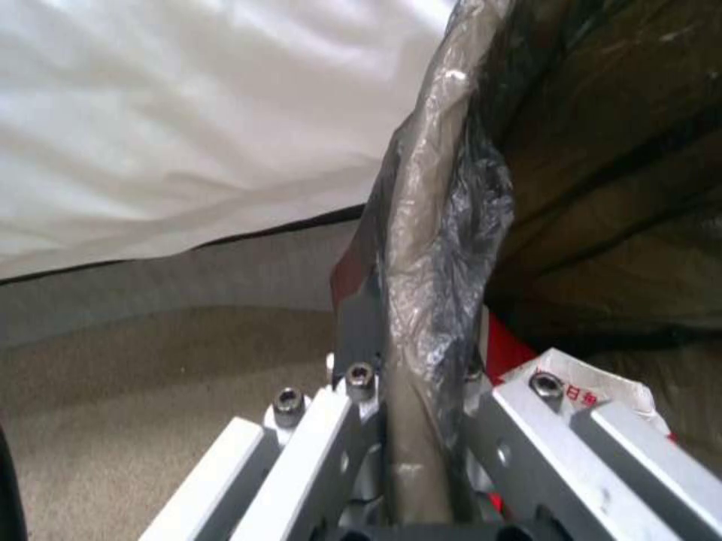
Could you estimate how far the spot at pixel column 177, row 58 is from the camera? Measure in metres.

0.244

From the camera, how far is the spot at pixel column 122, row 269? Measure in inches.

21.4

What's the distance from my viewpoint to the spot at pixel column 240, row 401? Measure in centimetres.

55.4

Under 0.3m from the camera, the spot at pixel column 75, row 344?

nope

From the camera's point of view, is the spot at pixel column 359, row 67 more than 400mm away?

nope

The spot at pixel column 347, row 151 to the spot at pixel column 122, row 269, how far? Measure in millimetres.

423

